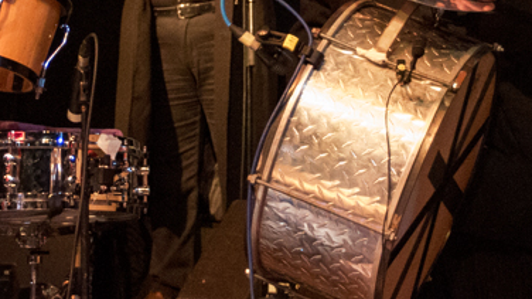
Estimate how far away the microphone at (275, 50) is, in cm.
222.7
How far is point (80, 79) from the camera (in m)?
2.854
